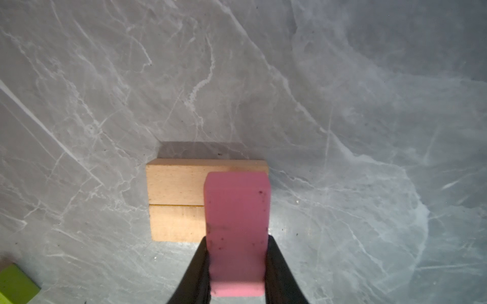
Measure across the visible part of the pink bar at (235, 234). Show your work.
True size ≈ 2.8 cm
Opposite edges: (206, 234), (267, 234)
Apparent size = 267 - 206 = 61 px
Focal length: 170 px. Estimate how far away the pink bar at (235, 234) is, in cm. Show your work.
Distance = focal length × true size / apparent size = 170 × 2.8 / 61 = 7.8 cm
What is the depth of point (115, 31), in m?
0.103
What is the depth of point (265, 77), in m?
0.107
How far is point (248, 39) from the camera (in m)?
0.103
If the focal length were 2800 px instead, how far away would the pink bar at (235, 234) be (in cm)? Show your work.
Distance = focal length × true size / apparent size = 2800 × 2.8 / 61 = 128.5 cm
